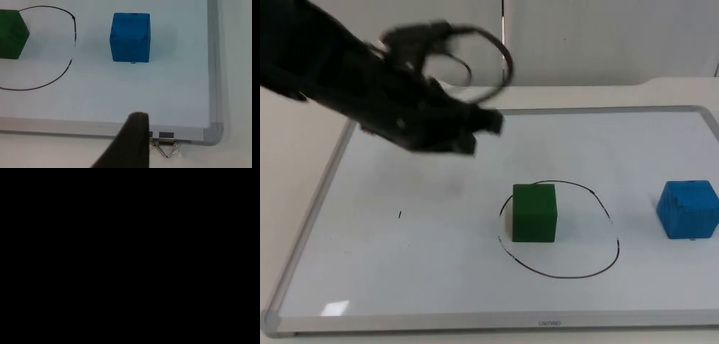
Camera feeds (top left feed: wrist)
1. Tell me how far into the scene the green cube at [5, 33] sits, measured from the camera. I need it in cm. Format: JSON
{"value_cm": 44.5}
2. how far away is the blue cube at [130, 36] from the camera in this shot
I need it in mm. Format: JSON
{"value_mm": 426}
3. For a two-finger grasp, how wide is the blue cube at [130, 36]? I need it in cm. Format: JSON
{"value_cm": 5.1}
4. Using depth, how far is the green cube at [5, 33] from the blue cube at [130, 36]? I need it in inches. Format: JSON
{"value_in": 6.6}
